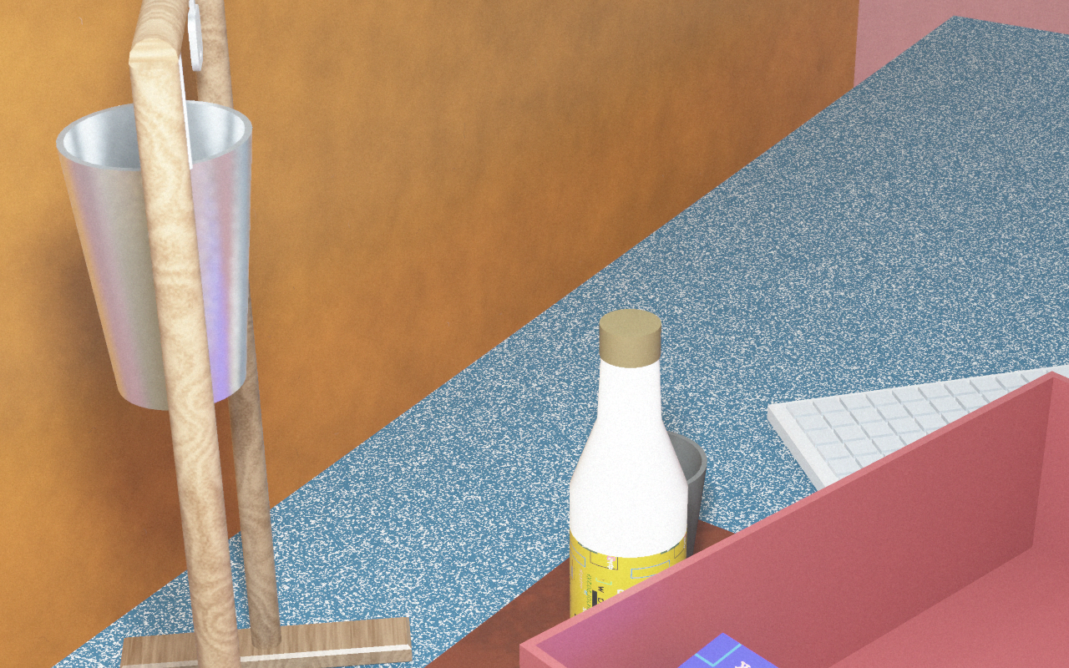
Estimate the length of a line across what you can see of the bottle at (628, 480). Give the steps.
Real span ~ 14.2 cm
Edge pixels: (628, 309), (628, 588)
Apparent span = 588 - 309 = 279 px
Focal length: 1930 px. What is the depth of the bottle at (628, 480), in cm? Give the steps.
Depth = focal length * real span / apparent span = 1930 * 14.2 / 279 = 98.2 cm
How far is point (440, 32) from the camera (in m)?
1.458
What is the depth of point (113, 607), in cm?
129.2
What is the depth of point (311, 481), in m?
1.248
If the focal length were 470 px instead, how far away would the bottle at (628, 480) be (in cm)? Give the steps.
Depth = focal length * real span / apparent span = 470 * 14.2 / 279 = 23.9 cm
